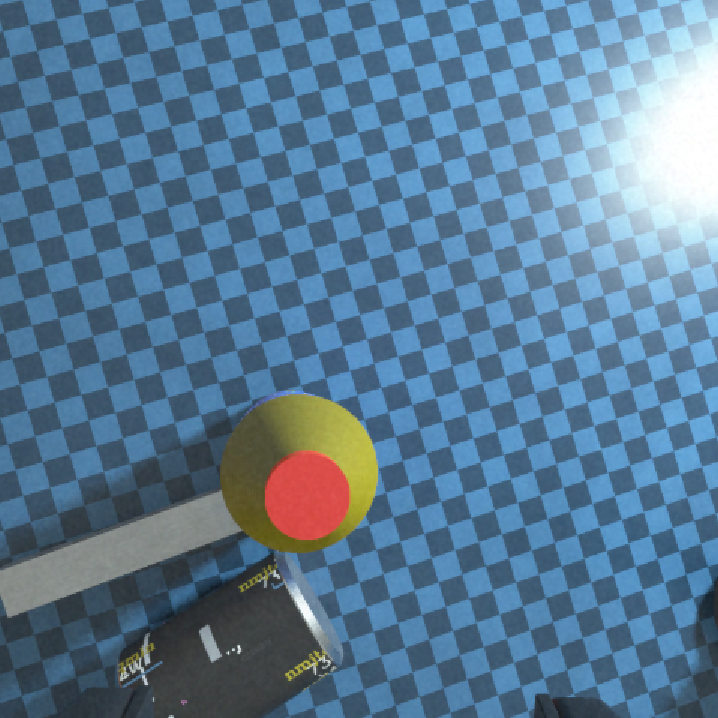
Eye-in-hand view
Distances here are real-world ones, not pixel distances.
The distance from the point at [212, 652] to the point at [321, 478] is 177 mm.
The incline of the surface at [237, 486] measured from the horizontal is 62 deg.
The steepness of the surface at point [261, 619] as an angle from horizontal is 29 deg.
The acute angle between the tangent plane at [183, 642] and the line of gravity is 40 deg.
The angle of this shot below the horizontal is 82 deg.
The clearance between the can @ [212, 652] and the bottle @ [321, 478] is 26 mm.
